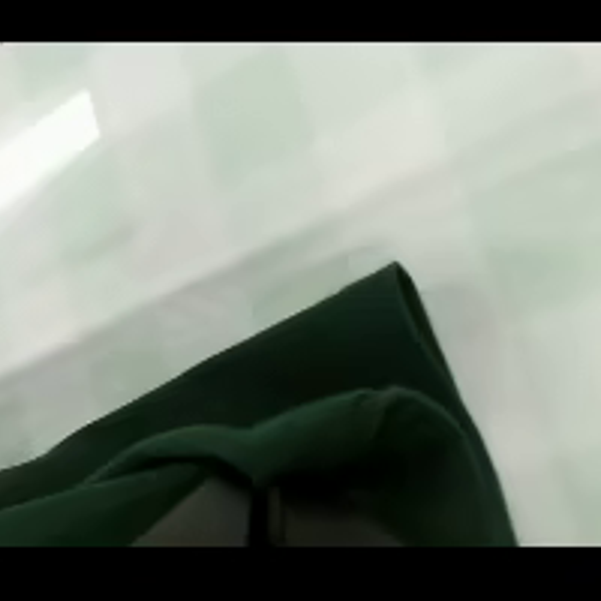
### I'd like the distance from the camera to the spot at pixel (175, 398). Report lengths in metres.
0.240 metres

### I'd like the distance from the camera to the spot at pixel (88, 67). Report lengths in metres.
0.276 metres

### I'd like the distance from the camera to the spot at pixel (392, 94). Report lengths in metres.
0.218 metres

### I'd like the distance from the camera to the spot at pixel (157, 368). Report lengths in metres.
0.250 metres

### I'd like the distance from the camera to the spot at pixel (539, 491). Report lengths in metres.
0.190 metres

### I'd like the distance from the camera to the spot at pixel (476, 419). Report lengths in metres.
0.198 metres

